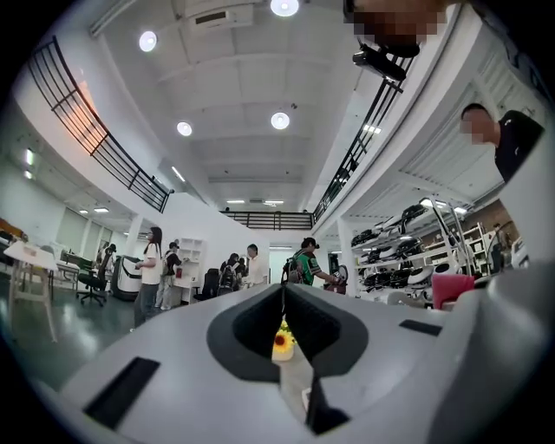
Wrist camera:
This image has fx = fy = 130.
farther from camera (the spot at pixel <375, 240> vs the spot at pixel <220, 231>): spot at pixel <220, 231>
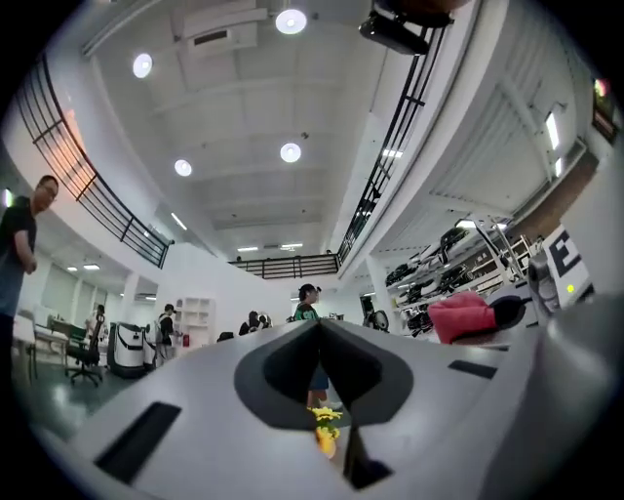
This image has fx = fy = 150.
farther from camera (the spot at pixel <191, 191> vs the spot at pixel <269, 130>): spot at pixel <191, 191>
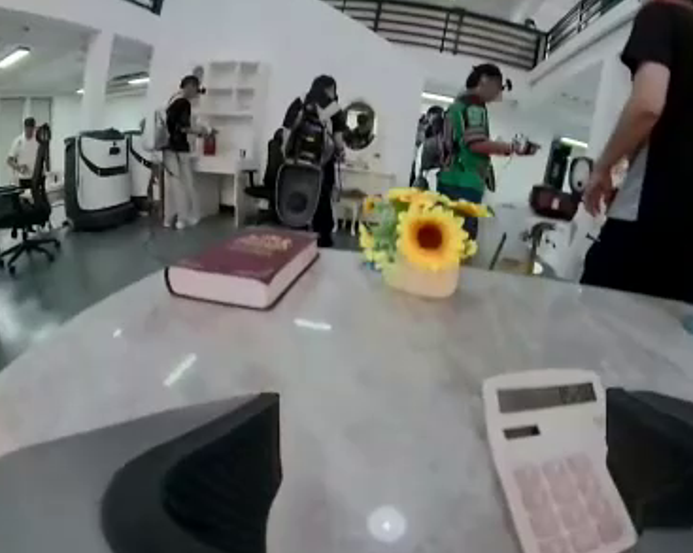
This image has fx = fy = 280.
farther from camera (the spot at pixel <401, 167> vs the spot at pixel <629, 484>): spot at pixel <401, 167>
